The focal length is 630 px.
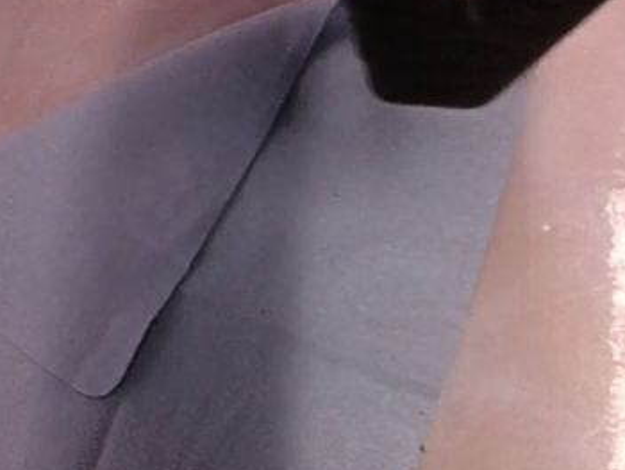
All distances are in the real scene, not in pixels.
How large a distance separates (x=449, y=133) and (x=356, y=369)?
0.05 metres

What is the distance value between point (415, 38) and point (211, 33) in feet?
0.23

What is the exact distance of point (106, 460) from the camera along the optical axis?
0.355 feet

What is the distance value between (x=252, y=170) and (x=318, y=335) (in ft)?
0.11

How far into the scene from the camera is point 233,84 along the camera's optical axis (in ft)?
0.41

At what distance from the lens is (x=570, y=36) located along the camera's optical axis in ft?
0.38

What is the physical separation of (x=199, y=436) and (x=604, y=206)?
0.08 meters

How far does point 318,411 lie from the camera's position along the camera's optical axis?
10.4cm

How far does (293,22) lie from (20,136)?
66mm

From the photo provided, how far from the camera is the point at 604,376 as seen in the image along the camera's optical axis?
0.317 ft

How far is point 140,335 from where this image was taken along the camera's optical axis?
4.47 inches

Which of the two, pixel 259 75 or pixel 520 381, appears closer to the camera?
pixel 520 381

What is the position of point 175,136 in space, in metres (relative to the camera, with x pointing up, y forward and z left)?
(0.020, 0.123, 0.027)

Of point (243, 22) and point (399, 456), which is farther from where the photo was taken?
point (243, 22)

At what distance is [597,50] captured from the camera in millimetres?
113

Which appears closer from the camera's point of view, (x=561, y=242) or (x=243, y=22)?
(x=561, y=242)

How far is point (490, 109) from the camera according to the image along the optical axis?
4.47 inches

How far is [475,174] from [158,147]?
6.2 centimetres

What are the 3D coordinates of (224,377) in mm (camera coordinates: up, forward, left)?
(-25, 109, 16)

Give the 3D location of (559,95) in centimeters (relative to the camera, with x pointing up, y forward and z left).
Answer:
(2.7, 11.2, -4.6)

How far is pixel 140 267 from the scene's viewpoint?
117 mm
